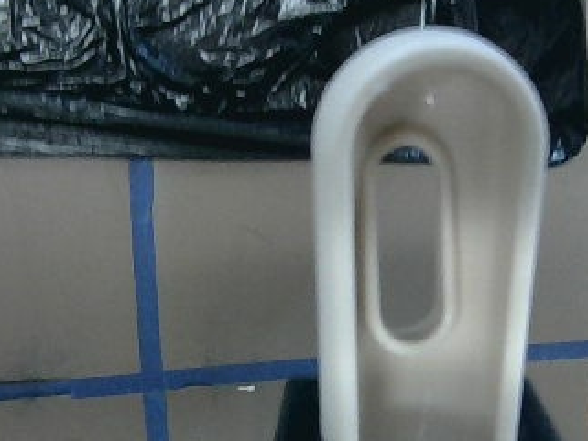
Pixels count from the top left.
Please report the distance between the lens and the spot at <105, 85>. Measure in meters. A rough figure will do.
0.37 metres.
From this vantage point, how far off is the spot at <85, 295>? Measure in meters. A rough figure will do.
0.39 metres.
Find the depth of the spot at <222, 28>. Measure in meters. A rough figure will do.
0.38 metres.
